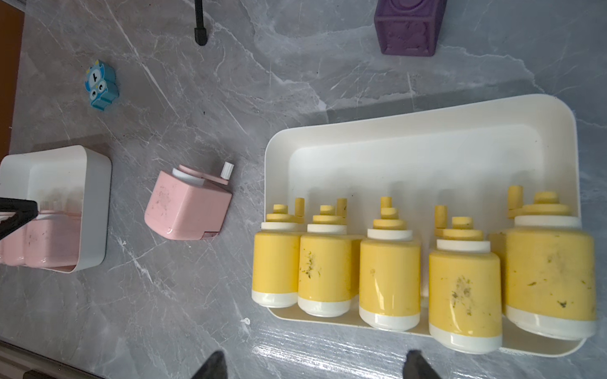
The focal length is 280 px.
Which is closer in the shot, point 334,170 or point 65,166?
point 334,170

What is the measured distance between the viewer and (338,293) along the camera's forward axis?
0.220 metres

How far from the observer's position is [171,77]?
45.2cm

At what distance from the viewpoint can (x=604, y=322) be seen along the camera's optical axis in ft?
0.683

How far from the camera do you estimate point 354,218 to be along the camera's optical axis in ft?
0.989

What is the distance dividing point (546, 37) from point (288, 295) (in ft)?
1.043

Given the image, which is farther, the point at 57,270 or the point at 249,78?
the point at 57,270

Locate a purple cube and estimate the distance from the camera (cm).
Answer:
[410,11], 25.4 cm

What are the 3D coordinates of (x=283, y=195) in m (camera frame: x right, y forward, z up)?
(-0.023, 0.333, -0.008)

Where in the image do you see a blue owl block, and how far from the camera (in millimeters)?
(100, 86), 496 millimeters

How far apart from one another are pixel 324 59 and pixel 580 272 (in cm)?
30.3

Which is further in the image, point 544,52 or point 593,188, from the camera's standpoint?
point 544,52

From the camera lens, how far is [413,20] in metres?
0.253

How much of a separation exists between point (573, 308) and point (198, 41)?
488 millimetres

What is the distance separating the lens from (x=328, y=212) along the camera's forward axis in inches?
9.60

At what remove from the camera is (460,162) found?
10.46 inches

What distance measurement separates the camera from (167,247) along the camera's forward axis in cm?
41.5

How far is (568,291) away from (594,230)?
10.9cm

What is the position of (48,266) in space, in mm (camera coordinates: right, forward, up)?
(-360, 407, -103)
